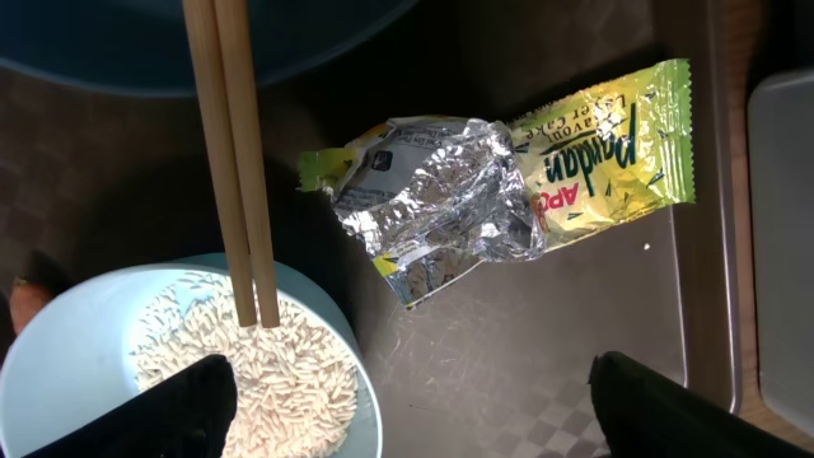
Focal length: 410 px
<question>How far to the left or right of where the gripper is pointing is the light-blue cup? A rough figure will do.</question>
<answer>About 12 cm left.</answer>
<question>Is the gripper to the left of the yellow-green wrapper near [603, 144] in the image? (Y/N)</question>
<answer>Y</answer>
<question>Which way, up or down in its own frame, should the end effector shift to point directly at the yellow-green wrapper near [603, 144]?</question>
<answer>Move up.</answer>
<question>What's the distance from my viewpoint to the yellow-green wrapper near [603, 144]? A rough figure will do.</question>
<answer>It's 15 cm away.</answer>
